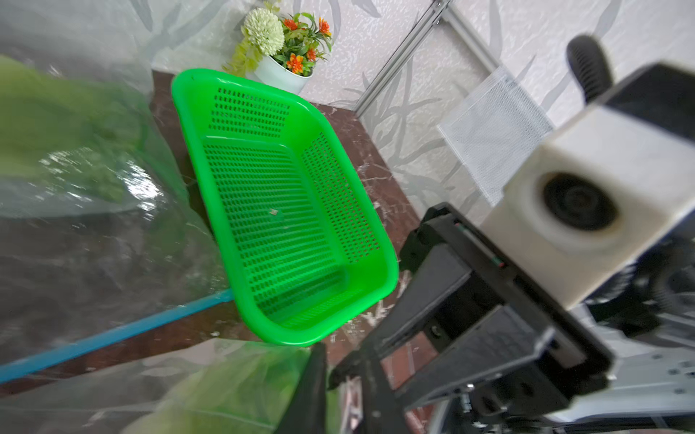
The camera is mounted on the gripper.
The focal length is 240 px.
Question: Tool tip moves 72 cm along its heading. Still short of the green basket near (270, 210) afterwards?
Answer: No

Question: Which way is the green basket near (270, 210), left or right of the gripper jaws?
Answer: Left

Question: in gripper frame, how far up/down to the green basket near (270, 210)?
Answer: Down: 9.2 cm

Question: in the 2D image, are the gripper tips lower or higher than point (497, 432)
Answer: Higher

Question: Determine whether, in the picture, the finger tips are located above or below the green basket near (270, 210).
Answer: Below

